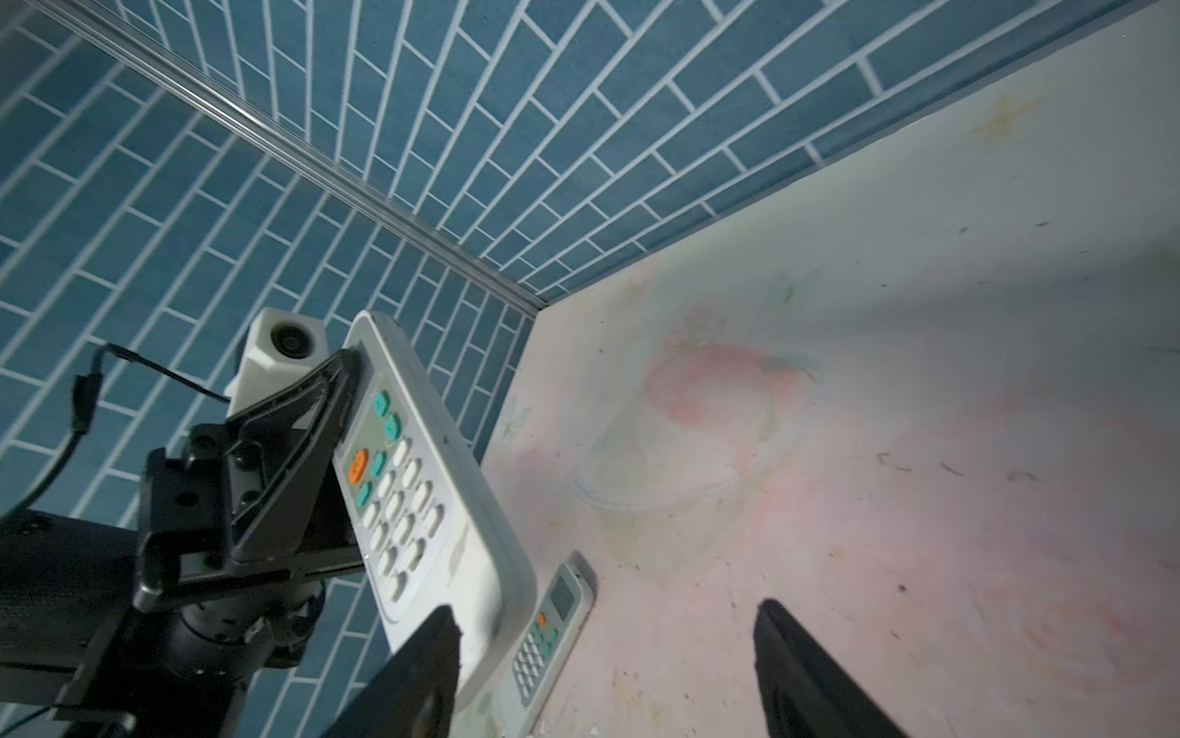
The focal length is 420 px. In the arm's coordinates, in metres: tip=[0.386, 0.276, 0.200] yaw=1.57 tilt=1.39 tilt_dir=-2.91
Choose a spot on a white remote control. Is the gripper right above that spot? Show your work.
White remote control: pixel (506, 711)
Spot straight below the gripper: (937, 725)
Gap right in the image ≈ -0.331 m
Gap up in the image ≈ 0.051 m
Image right, in the arm's axes = (cos(yaw), sin(yaw)) = (cos(1.57), sin(1.57)) = (0.001, 1.000)
Image up, in the arm's axes = (-sin(yaw), cos(yaw)) = (-1.000, 0.001)
Move = gap right * image right + gap up * image up = -0.331 * (0.001, 1.000) + 0.051 * (-1.000, 0.001) = (-0.051, -0.331) m
Target = tip + move = (0.386, 0.276) + (-0.051, -0.331) = (0.335, -0.055) m
Length of the move = sqrt((-0.051)^2 + (-0.331)^2) = 0.335 m
Lined up (within 0.02 m)? 0.335 >= 0.02, so no
